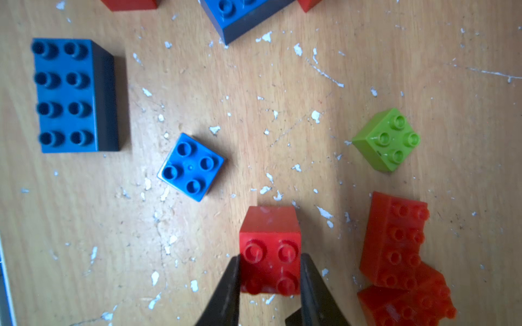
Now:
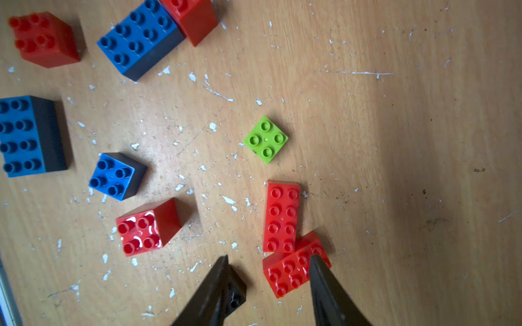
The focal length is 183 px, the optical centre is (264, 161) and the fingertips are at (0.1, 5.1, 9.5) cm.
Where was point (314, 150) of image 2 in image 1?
[431, 160]
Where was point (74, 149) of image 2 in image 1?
[133, 124]
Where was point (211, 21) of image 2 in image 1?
out of view
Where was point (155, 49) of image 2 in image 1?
[267, 4]
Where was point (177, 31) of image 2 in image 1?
out of view
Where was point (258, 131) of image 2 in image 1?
[389, 127]
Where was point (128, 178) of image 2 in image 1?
[213, 171]
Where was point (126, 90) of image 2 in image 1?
[212, 54]
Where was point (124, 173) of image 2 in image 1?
[212, 163]
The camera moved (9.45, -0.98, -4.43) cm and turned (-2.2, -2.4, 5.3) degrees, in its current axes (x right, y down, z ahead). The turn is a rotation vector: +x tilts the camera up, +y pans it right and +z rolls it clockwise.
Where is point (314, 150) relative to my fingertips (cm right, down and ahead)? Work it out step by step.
In image 1: (431, 160)
Lens distortion: small
Without the rotation = (431, 160) rotated by (2.2, 2.4, -5.3) degrees = (445, 136)
Parallax in x = 445 - 314 = 131 px
Pixels from centre = 445 - 264 = 181 px
Depth = (focal length * move right - pixels from centre * move ahead) / parallax = (183 * 9.45 - 181 * (-4.43)) / 131 = (1729.35 - (-801.83)) / 131 = 2531.18 / 131 = 19.3 cm
Right of the camera = (x - centre x) * depth / focal length = (314 - 264) * 19.3 / 183 = 5.3 cm
Down from the camera = (y - centre y) * depth / focal length = (150 - 161) * 19.3 / 183 = -1.2 cm
From the fingertips = (right, down, depth) - fingertips = (5.3, -1.2, 19.3) - (0.1, 5.1, 9.5) = (5.2, -6.3, 9.8) cm
Is that point where the fingertips would close? no
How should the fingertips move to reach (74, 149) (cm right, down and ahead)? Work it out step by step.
In image 1: (133, 124)
Lens distortion: small
Without the rotation = (133, 124) rotated by (2.2, 2.4, -5.3) degrees = (140, 130)
Parallax in x = 140 - 74 = 66 px
Pixels from centre = 140 - 264 = -124 px
Depth = (focal length * move right - pixels from centre * move ahead) / parallax = (183 * 9.45 - (-124) * (-4.43)) / 66 = (1729.35 - 549.32) / 66 = 1180.03 / 66 = 17.9 cm
Right of the camera = (x - centre x) * depth / focal length = (74 - 264) * 17.9 / 183 = -18.6 cm
Down from the camera = (y - centre y) * depth / focal length = (149 - 161) * 17.9 / 183 = -1.2 cm
From the fingertips = (right, down, depth) - fingertips = (-18.6, -1.2, 17.9) - (0.1, 5.1, 9.5) = (-18.7, -6.3, 8.4) cm
Is that point where the fingertips would close? no
